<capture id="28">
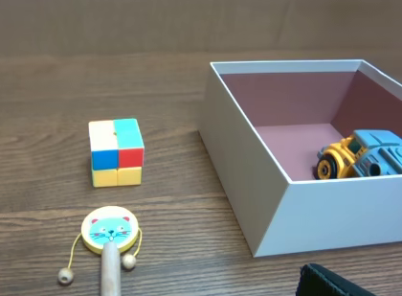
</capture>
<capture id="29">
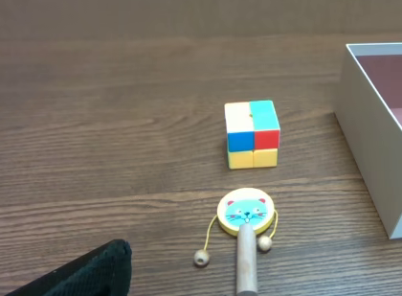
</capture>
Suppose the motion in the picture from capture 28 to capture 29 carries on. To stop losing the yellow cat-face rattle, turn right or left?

Right

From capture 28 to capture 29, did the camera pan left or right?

Left

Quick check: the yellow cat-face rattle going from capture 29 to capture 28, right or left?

Left

